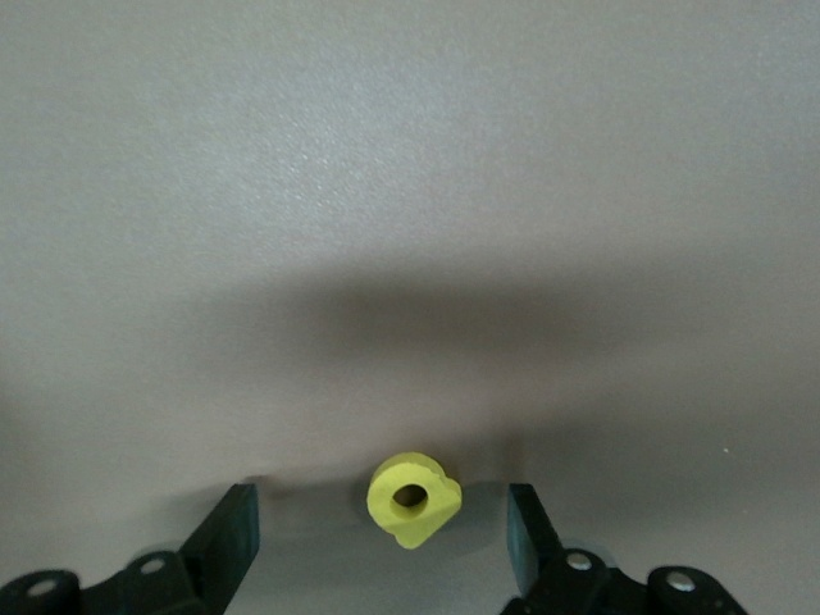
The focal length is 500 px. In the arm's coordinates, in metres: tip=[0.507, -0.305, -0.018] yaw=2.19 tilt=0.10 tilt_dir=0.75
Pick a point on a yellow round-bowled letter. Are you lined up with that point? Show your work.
Yellow round-bowled letter: pixel (410, 497)
Going straight down, the gripper lands at: (382, 500)
Gap right in the image ≈ 0.009 m
Gap up in the image ≈ 0.007 m
Image right, in the arm's axes = (cos(yaw), sin(yaw)) = (cos(2.19), sin(2.19)) = (-0.580, 0.814)
Image up, in the arm's axes = (-sin(yaw), cos(yaw)) = (-0.814, -0.580)
Move = gap right × image right + gap up × image up = 0.009 × (-0.580, 0.814) + 0.007 × (-0.814, -0.580) = (-0.011, 0.003) m
New position = tip + move = (0.507, -0.305) + (-0.011, 0.003) = (0.496, -0.302) m
Distance to move = √((-0.011)² + 0.003²) = 0.011 m
Lined up (within 0.02 m)? 0.011 < 0.02, so yes
